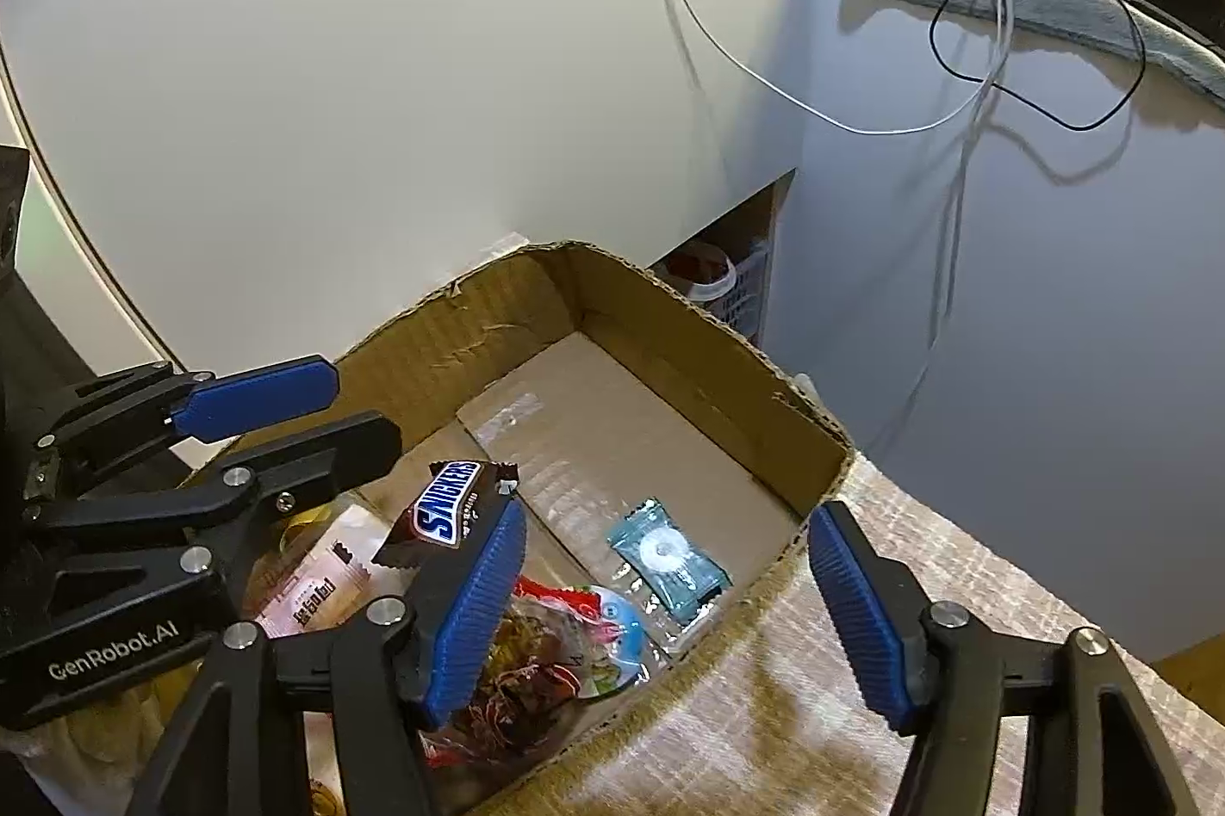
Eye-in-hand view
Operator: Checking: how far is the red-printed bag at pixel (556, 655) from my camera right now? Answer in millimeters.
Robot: Roughly 135 mm.
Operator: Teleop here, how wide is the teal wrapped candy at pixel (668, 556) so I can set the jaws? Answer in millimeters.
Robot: 23 mm
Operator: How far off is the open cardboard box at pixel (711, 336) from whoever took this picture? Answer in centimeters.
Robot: Roughly 19.2 cm from the viewpoint.
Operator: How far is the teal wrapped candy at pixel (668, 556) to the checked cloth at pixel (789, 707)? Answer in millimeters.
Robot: Somewhere around 73 mm.
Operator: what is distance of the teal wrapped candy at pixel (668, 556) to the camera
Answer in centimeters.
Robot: Somewhere near 18.6 cm.
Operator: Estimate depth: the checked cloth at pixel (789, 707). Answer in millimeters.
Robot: It's roughly 159 mm from the lens.
